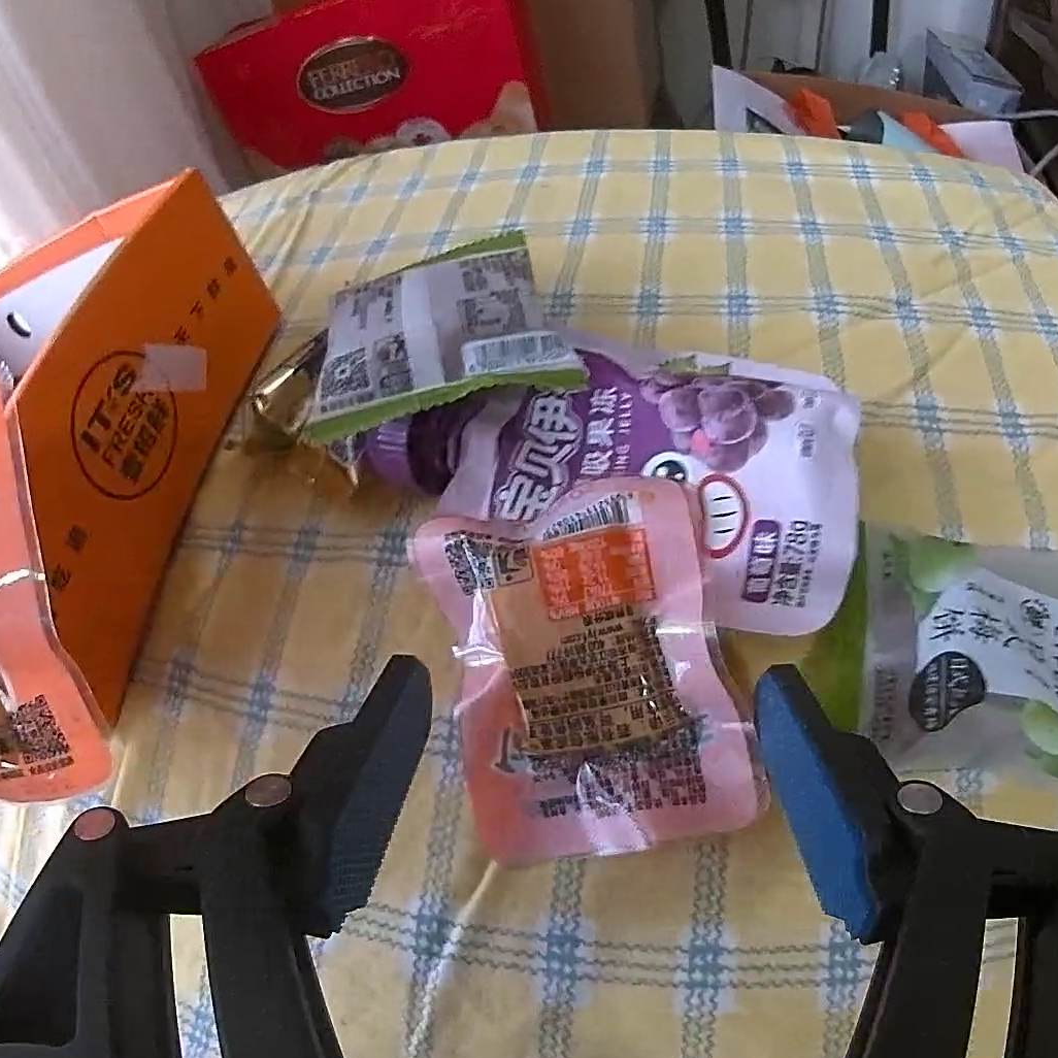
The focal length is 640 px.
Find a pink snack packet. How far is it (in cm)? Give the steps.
Pixel: (608, 737)
Opposite edges: (458, 704), (710, 642)
Size in pixels = √((710 - 458)² + (704 - 642)²) = 260 px
Real size ≈ 5.1 cm
Depth = focal length × real size / size in pixels = 640 × 5.1 / 260 = 12.6 cm
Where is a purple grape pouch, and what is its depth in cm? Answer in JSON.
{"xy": [758, 439], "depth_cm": 13.1}
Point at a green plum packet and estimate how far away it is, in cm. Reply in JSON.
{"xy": [976, 658], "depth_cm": 10.5}
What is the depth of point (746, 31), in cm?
64.0
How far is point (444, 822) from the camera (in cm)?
12.6
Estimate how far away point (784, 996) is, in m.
0.096
